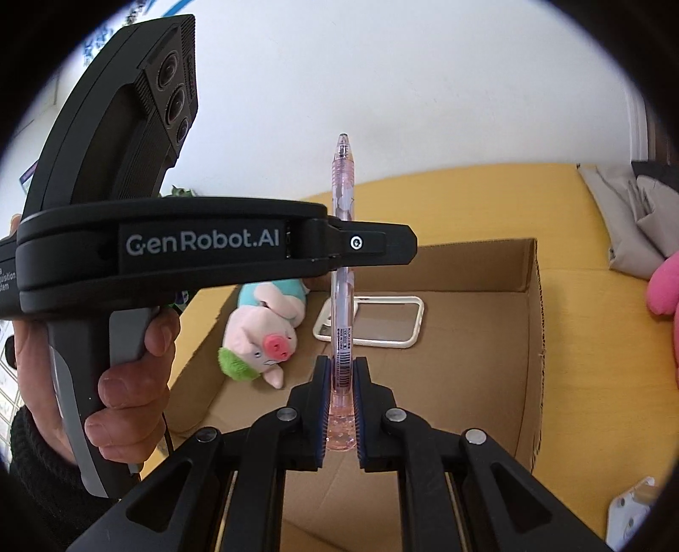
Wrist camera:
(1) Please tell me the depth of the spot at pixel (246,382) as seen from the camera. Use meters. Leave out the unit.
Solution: 0.361
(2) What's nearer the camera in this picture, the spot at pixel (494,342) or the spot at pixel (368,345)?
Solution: spot at pixel (494,342)
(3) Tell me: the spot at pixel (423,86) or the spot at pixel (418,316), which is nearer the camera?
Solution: spot at pixel (418,316)
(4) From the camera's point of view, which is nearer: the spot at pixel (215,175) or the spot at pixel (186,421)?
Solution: spot at pixel (186,421)
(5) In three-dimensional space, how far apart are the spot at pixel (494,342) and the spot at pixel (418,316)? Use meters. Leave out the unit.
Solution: 0.098
